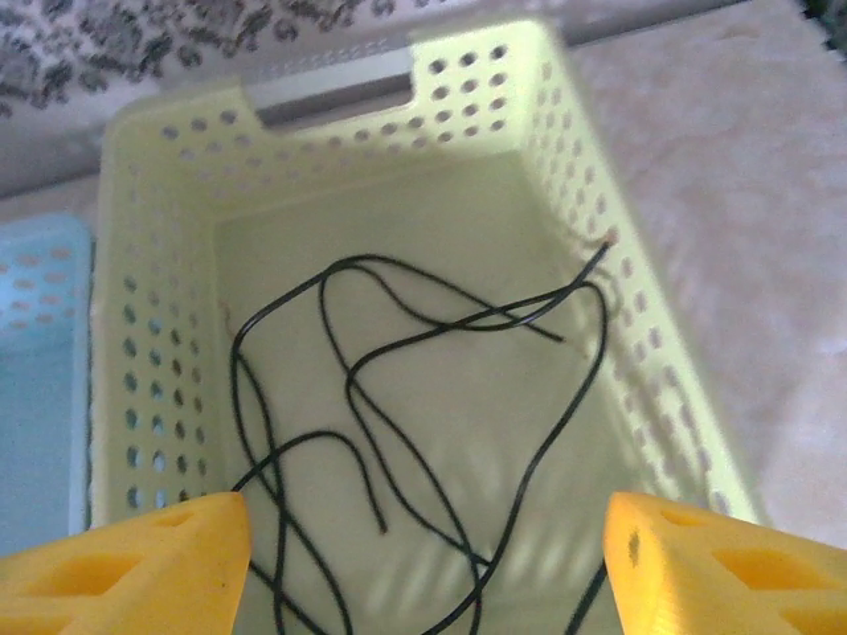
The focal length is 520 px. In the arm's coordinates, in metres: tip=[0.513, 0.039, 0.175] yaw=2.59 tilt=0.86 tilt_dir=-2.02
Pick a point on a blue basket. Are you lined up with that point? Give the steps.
Blue basket: at (45, 250)
Where the gripper would land if lowered straight down: (466, 536)
Offset right in the picture ~ -0.176 m
Offset up in the picture ~ 0.115 m
Picture right, in the arm's axes = (cos(yaw), sin(yaw)) = (cos(2.59), sin(2.59)) = (-0.852, 0.524)
Picture up, in the arm's axes = (-sin(yaw), cos(yaw)) = (-0.524, -0.852)
Move = offset right * picture right + offset up * picture up = -0.176 * (-0.852, 0.524) + 0.115 * (-0.524, -0.852) = (0.090, -0.190) m
Target = tip + move = (0.513, 0.039) + (0.090, -0.190) = (0.603, -0.151) m
Distance to move = sqrt(0.090**2 + (-0.190)**2) = 0.210 m
Lined up (within 0.02 m)? 0.210 >= 0.02, so no
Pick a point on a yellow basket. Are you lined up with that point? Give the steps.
Yellow basket: at (481, 181)
Where the gripper would land if lowered straight down: (466, 536)
Offset right in the picture ~ 0.016 m
Offset up in the picture ~ 0.188 m
Picture right, in the arm's axes = (cos(yaw), sin(yaw)) = (cos(2.59), sin(2.59)) = (-0.852, 0.524)
Picture up, in the arm's axes = (-sin(yaw), cos(yaw)) = (-0.524, -0.852)
Move = offset right * picture right + offset up * picture up = 0.016 * (-0.852, 0.524) + 0.188 * (-0.524, -0.852) = (-0.112, -0.152) m
Target = tip + move = (0.513, 0.039) + (-0.112, -0.152) = (0.401, -0.113) m
Distance to move = sqrt((-0.112)**2 + (-0.152)**2) = 0.189 m
Lined up (within 0.02 m)? 0.189 >= 0.02, so no
